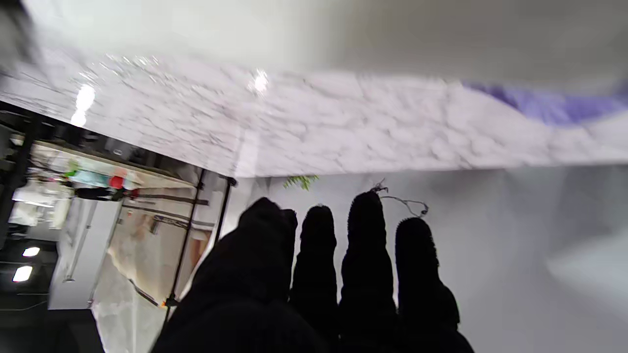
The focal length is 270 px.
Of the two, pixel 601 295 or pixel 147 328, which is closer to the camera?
pixel 601 295

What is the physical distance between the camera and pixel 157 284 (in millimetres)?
1344

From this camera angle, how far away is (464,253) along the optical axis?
0.506m

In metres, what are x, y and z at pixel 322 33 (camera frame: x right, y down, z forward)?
(0.011, -0.114, 0.198)

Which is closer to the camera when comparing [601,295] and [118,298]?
[601,295]

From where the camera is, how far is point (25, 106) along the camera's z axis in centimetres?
55.6

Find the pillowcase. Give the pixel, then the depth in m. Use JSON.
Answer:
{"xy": [544, 103], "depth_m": 0.222}

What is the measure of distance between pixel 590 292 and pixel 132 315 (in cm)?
180.1

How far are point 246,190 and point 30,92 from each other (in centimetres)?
52.5

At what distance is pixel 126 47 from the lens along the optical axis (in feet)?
0.876

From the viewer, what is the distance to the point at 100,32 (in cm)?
25.0

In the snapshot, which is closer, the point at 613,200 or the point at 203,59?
the point at 203,59

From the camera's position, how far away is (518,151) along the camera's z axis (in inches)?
12.33

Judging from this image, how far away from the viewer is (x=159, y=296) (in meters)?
1.298

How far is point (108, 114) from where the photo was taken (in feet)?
1.621

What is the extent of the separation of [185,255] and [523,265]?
1.327m

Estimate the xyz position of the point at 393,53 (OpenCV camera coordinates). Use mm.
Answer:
(65, -102, 203)

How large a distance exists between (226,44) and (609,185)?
24.68 inches
